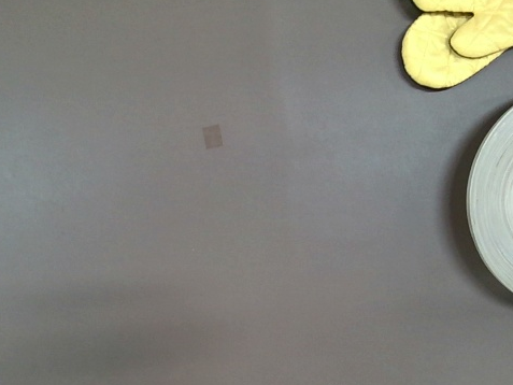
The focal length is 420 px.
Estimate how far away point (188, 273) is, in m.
0.588
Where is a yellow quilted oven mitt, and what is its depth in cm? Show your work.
Location: (435, 66)
Endpoints: (416, 19), (468, 78)
Size in the image = √((468 − 416)² + (78 − 19)²) = 79 px
True size ≈ 10.2 cm
Distance from the camera = focal length × true size / size in the image = 420 × 10.2 / 79 = 54.2 cm
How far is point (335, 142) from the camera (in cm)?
56.4
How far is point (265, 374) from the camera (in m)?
0.596
